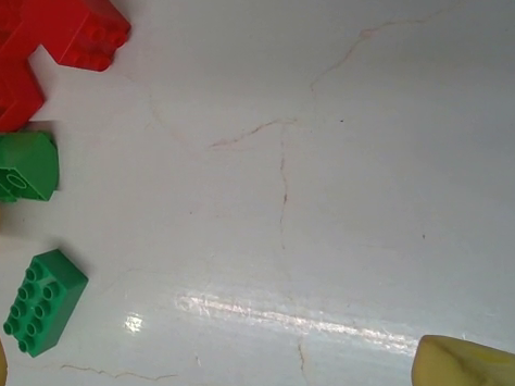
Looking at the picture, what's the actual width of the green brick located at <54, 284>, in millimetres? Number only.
36
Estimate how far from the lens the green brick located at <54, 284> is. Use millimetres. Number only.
253
